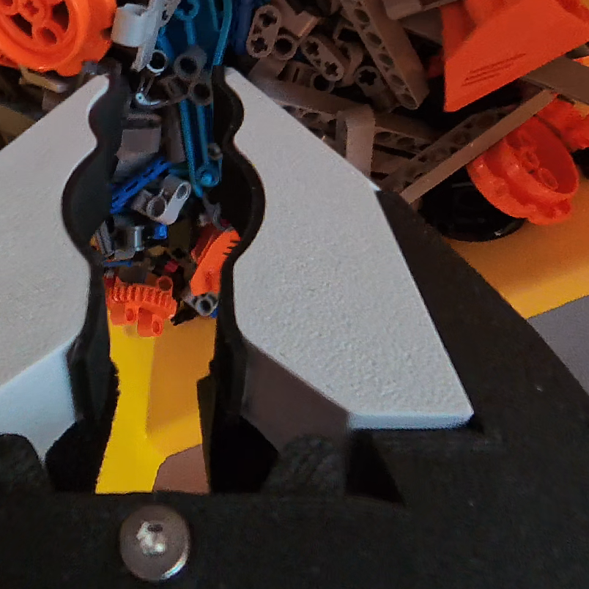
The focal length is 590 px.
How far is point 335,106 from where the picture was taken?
0.166 m

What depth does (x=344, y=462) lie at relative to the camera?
0.243 ft

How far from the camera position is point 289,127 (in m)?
0.108

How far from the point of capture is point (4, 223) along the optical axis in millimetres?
83

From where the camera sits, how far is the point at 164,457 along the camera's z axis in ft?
0.822

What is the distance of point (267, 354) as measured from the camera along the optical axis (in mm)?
75

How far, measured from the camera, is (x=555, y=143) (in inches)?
7.76

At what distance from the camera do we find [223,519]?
0.192 ft

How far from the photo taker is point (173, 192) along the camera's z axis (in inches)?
6.94
